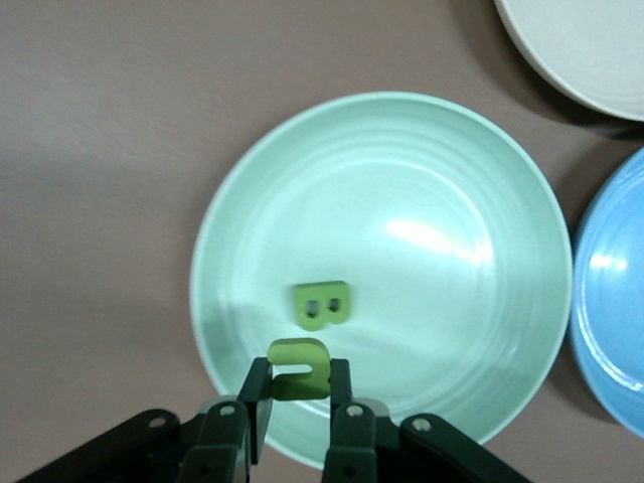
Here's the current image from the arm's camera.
Please estimate how far the green plate @ 423,151 lies from the spot at pixel 267,314. Reply in plain English.
Roughly 12.1 centimeters.

How far does the camera sit from the green plate @ 423,151? Reply in plain English.
Roughly 20.7 centimeters.

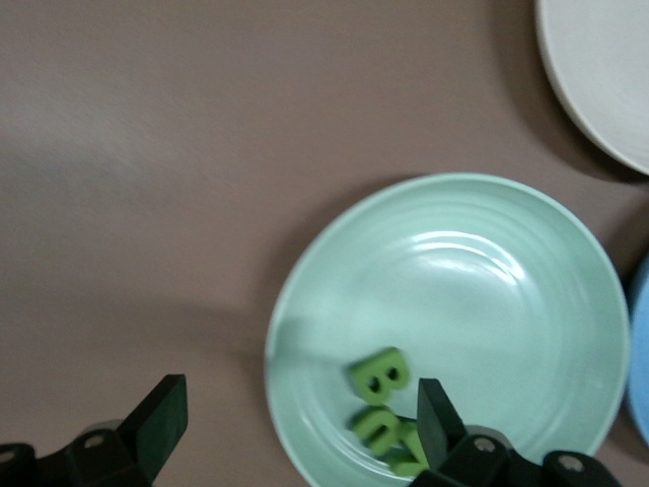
Please estimate how far the green letters @ 381,398 lies from the spot at pixel 552,201. Reply in plain English.
Roughly 13.7 centimeters.

How far does the camera sit from the green letters @ 381,398? Reply in plain English.
Roughly 21.6 centimeters.

